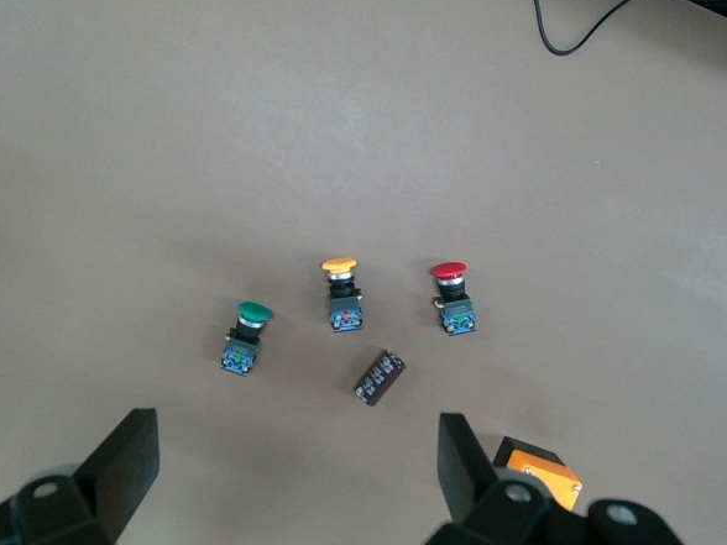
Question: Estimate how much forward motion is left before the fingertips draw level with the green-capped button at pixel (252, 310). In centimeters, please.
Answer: 36.6

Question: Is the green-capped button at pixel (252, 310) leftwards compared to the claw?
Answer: Yes

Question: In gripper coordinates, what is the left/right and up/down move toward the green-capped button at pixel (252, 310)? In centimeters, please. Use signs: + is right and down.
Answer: -7.6, 5.0

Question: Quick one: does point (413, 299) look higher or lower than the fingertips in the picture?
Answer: Higher

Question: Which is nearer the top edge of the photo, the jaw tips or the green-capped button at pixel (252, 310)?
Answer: The green-capped button at pixel (252, 310)

